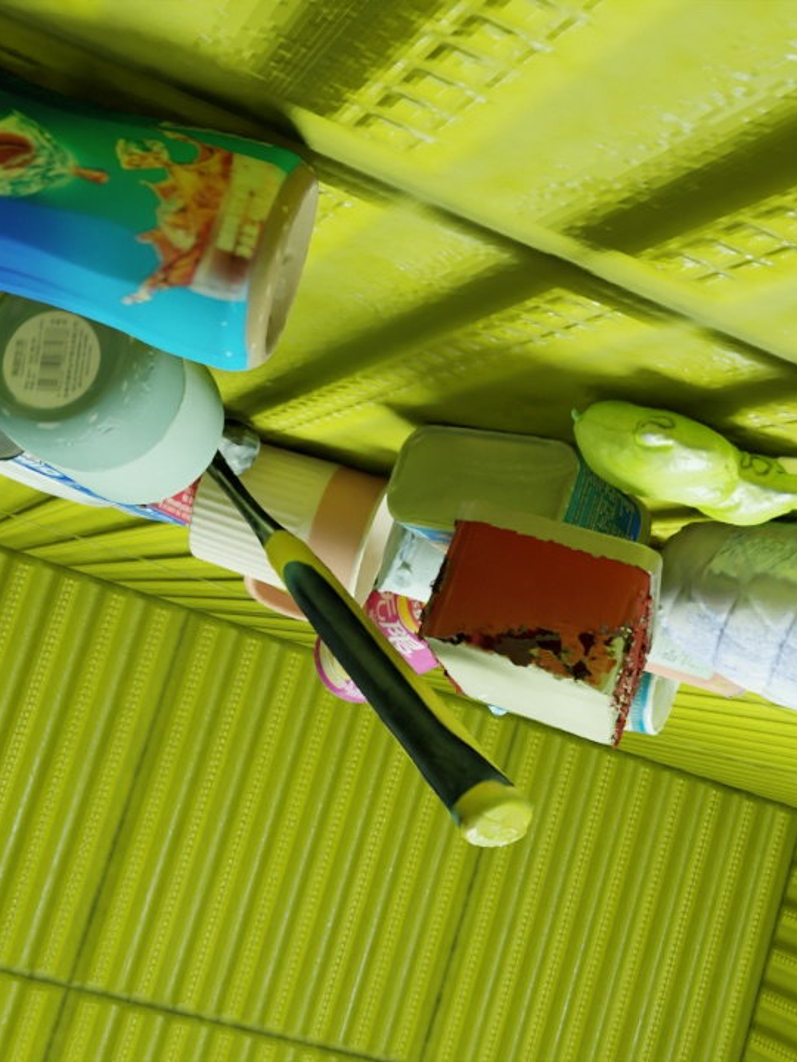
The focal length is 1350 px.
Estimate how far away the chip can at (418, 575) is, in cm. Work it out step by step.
Edges: (382, 570), (744, 690)
Real size across the view ≈ 21.6 cm
Size in the image = √((744 − 382)² + (690 − 570)²) = 381 px
Distance = focal length × real size / size in the image = 1350 × 21.6 / 381 = 76.5 cm
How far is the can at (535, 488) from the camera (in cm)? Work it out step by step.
Edges: (386, 505), (642, 505)
Real size across the view ≈ 12.2 cm
Size in the image = 642 − 386 = 256 px
Distance = focal length × real size / size in the image = 1350 × 12.2 / 256 = 64.3 cm
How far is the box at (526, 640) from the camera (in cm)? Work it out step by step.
Edges: (433, 586), (648, 655)
Real size across the view ≈ 10.0 cm
Size in the image = √((648 − 433)² + (655 − 586)²) = 226 px
Distance = focal length × real size / size in the image = 1350 × 10.0 / 226 = 59.7 cm
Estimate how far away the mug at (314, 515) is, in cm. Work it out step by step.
Edges: (193, 504), (383, 562)
Real size across the view ≈ 12.1 cm
Size in the image = √((383 − 193)² + (562 − 504)²) = 199 px
Distance = focal length × real size / size in the image = 1350 × 12.1 / 199 = 82.1 cm
